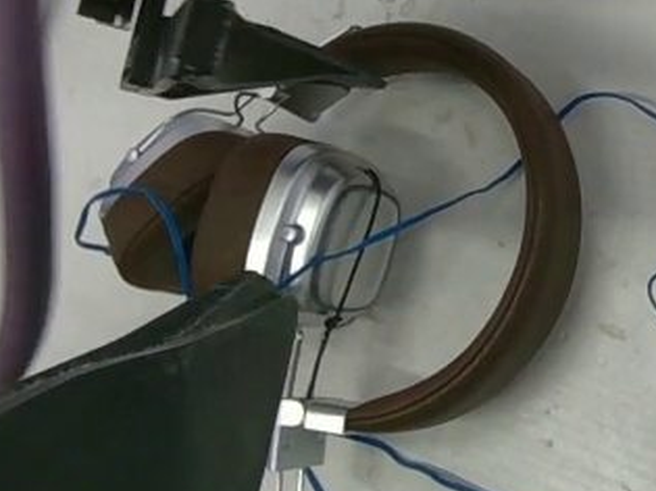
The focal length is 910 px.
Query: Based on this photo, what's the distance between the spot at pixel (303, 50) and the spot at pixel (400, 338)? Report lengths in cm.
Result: 13.3cm.
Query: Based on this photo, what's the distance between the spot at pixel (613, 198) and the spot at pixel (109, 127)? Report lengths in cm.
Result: 29.8cm.
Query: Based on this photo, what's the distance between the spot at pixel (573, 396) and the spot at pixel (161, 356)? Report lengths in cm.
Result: 23.2cm.
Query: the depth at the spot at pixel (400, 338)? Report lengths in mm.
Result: 365mm.
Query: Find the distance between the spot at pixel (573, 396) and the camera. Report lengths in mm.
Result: 311mm.
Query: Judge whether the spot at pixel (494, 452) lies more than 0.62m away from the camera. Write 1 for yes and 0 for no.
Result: 0
